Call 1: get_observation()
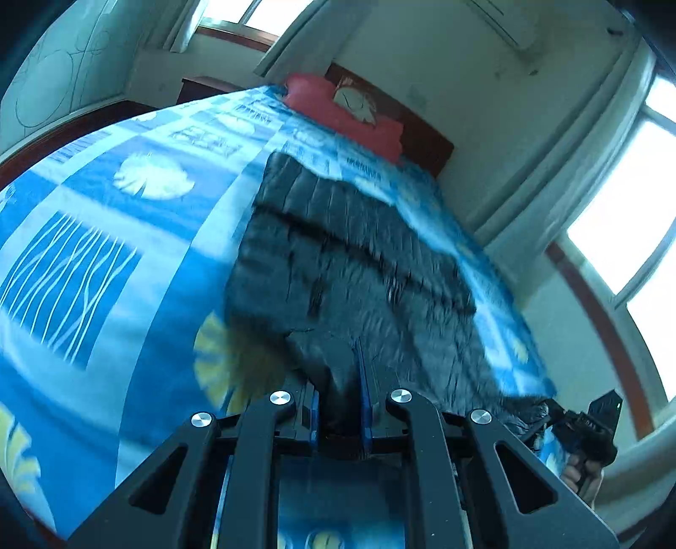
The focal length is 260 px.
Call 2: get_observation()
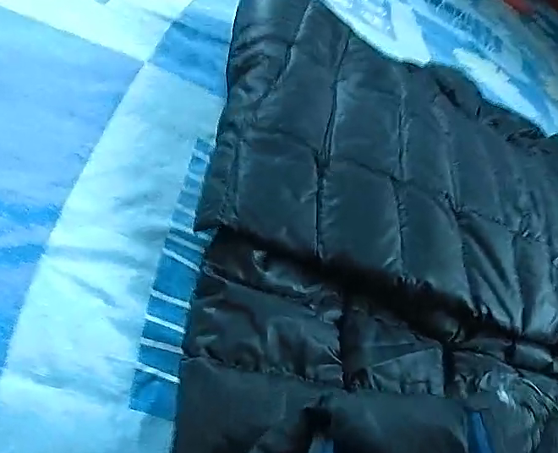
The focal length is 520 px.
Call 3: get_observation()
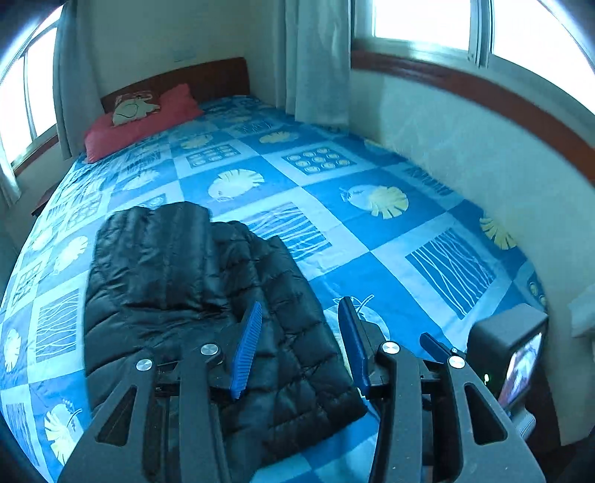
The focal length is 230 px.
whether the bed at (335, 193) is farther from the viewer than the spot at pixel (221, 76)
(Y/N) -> N
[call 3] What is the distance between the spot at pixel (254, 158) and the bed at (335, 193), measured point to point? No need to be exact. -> About 0.29 metres.
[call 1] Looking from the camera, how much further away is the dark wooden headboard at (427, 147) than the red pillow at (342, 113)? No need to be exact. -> The dark wooden headboard at (427, 147) is 0.44 metres farther back.
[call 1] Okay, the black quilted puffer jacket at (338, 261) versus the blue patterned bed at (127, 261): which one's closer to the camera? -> The blue patterned bed is closer to the camera.
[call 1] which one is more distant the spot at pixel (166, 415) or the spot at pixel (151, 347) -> That would be the spot at pixel (151, 347).
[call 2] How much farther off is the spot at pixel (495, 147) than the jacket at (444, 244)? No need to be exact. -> Estimated 0.11 metres.
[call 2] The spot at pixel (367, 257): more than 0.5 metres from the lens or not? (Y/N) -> N
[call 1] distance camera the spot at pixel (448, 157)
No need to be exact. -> Maybe 1.76 metres.
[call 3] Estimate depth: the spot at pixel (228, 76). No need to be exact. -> I'd say 1.29 metres.
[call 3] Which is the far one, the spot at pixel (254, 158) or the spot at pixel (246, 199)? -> The more distant is the spot at pixel (254, 158).
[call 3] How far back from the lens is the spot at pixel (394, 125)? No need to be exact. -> 0.60 metres from the camera.
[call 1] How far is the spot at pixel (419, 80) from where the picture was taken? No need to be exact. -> 1.41 metres, roughly.
